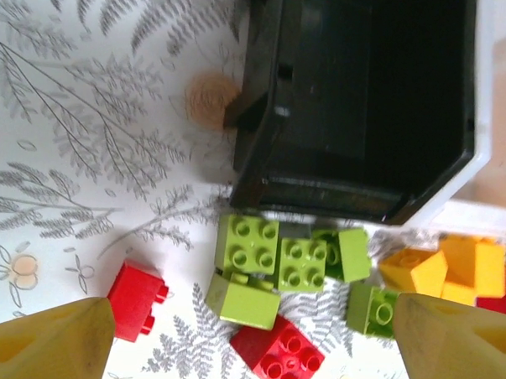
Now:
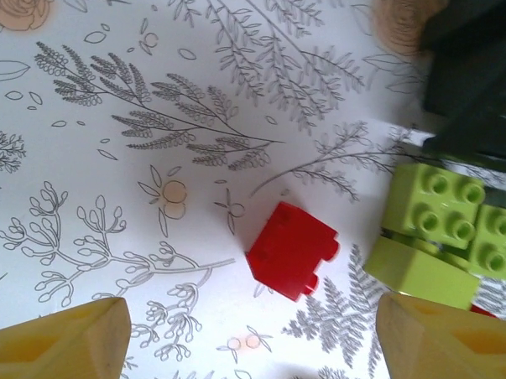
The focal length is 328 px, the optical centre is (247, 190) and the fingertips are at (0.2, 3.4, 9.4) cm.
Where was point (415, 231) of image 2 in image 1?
[232, 266]
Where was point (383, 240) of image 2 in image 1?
[216, 276]
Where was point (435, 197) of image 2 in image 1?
[243, 239]
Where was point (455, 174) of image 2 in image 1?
[257, 219]
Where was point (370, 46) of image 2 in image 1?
[187, 126]
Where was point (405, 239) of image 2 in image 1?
[227, 274]
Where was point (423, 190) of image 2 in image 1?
[233, 235]
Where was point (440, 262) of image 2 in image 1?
[248, 288]
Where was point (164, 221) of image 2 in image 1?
[16, 293]
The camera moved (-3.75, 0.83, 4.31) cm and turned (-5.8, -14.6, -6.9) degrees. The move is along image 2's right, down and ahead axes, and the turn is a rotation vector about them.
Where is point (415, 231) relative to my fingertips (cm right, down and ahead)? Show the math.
In image 1: (232, 266)
Lens distortion: small
Without the rotation = (232, 266) rotated by (5.8, 14.6, 6.9) degrees = (309, 235)
Parallax in x = 309 − 415 = -106 px
Pixels from centre = 309 − 247 = 62 px
Depth = (focal length × move right − pixels from centre × move ahead) / parallax = (328 × (-3.75) − 62 × 4.31) / (-106) = (-1230 − 267.22) / (-106) = -1497.22 / (-106) = 14.1 cm
Right of the camera = (x − centre x) × depth / focal length = (415 − 247) × 14.1 / 328 = 7.2 cm
Down from the camera = (y − centre y) × depth / focal length = (231 − 190) × 14.1 / 328 = 1.8 cm
Offset = (right, down, depth) − fingertips = (7.2, 1.8, 14.1) − (0.2, 3.4, 9.4) = (7.0, -1.6, 4.7) cm
If I closed now, would that point be between the fingertips? no
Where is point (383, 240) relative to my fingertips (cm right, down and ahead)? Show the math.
In image 1: (216, 276)
Lens distortion: small
Without the rotation = (216, 276) rotated by (5.8, 14.6, 6.9) degrees = (292, 242)
Parallax in x = 292 − 383 = -91 px
Pixels from centre = 292 − 247 = 45 px
Depth = (focal length × move right − pixels from centre × move ahead) / parallax = (328 × (-3.75) − 45 × 4.31) / (-91) = (-1230 − 193.95) / (-91) = -1423.95 / (-91) = 15.6 cm
Right of the camera = (x − centre x) × depth / focal length = (383 − 247) × 15.6 / 328 = 6.5 cm
Down from the camera = (y − centre y) × depth / focal length = (240 − 190) × 15.6 / 328 = 2.4 cm
Offset = (right, down, depth) − fingertips = (6.5, 2.4, 15.6) − (0.2, 3.4, 9.4) = (6.3, -1.0, 6.2) cm
If I closed now, would that point be between the fingertips? no
